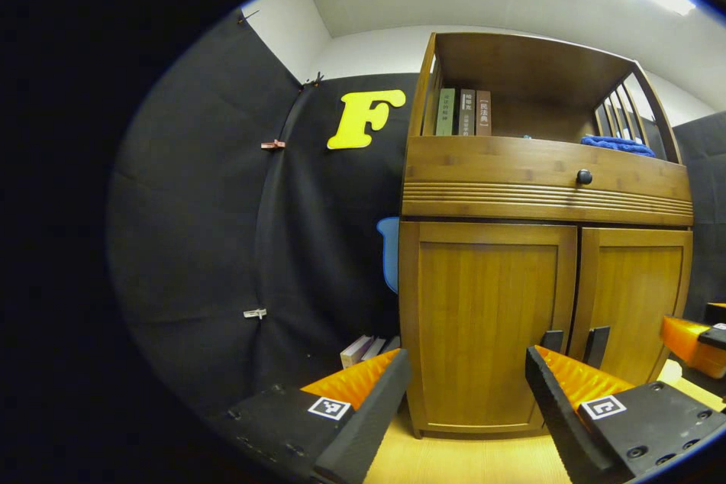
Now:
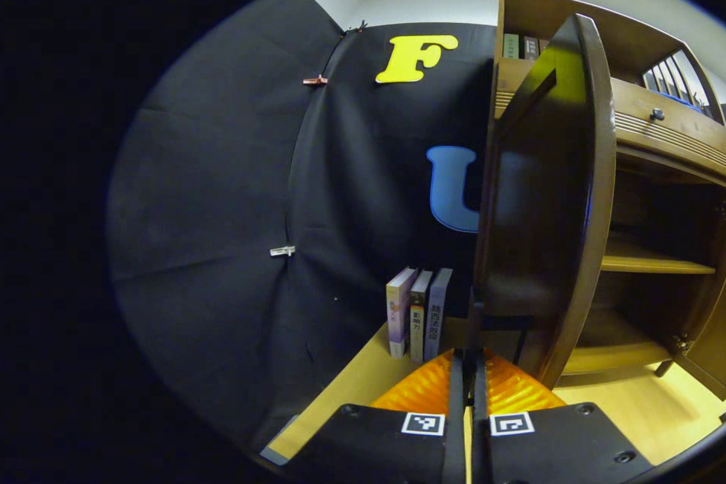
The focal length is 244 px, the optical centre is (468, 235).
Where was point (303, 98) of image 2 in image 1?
[262, 164]
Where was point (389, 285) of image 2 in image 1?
[344, 353]
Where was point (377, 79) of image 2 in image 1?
[328, 144]
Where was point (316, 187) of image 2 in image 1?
[280, 254]
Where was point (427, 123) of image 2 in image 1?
[375, 192]
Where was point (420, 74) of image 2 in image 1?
[368, 138]
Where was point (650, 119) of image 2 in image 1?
[576, 184]
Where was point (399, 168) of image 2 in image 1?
[352, 238]
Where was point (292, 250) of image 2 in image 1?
[263, 312]
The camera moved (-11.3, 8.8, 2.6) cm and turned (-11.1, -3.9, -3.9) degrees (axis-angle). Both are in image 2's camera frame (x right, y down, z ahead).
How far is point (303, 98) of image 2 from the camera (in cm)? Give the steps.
Match in image 1: (262, 164)
Lens distortion: too large to triangulate
Estimated depth ~ 61.3 cm
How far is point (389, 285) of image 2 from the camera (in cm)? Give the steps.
Match in image 1: (344, 353)
Lens distortion: too large to triangulate
Estimated depth ~ 52.4 cm
